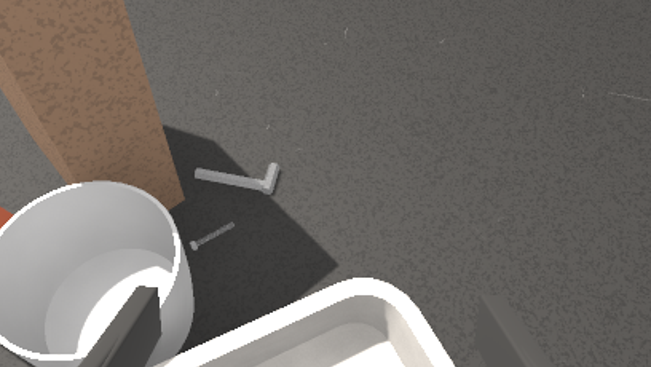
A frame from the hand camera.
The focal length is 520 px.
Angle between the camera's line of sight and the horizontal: 55 degrees
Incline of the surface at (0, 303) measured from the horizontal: 89 degrees
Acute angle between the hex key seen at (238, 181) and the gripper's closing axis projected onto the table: 10 degrees
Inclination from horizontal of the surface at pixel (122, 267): 0 degrees
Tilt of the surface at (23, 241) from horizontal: 89 degrees
